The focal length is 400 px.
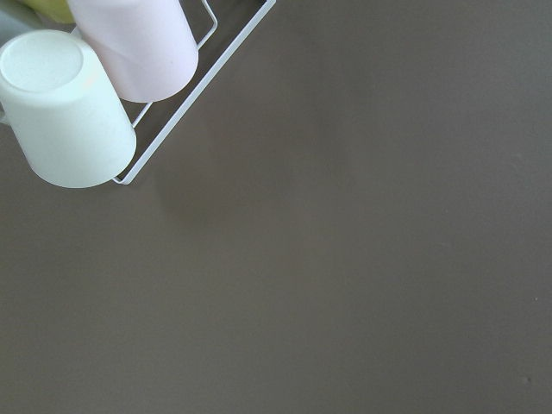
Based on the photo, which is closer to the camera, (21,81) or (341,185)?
(21,81)

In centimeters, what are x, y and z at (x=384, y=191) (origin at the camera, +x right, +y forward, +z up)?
(9.6, 35.8, 1.6)

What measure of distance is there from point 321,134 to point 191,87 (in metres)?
0.13

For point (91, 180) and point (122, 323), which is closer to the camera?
point (91, 180)

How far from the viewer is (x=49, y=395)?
374mm

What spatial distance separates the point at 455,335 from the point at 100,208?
0.34 metres

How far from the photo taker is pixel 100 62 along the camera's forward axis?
25.9 centimetres

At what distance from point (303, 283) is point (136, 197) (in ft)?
0.56

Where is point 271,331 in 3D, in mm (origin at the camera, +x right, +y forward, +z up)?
(-5, 357, -109)

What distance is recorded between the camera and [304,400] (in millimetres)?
351

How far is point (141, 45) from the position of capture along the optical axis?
0.27 metres

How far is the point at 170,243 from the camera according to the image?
36.6 centimetres

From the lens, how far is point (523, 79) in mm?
355

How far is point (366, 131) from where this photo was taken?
0.36m

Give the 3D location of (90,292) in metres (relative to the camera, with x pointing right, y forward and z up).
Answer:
(-0.172, 0.369, -0.077)

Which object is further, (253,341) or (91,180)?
(253,341)

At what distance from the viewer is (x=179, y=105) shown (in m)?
0.38

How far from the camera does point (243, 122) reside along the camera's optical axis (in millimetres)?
369

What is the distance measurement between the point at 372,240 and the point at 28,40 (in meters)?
0.29

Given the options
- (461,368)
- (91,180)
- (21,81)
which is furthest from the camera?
(461,368)

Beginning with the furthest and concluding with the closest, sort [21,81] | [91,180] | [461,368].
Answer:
1. [461,368]
2. [91,180]
3. [21,81]

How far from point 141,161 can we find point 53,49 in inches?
5.62

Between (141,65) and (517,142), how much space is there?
1.041 feet
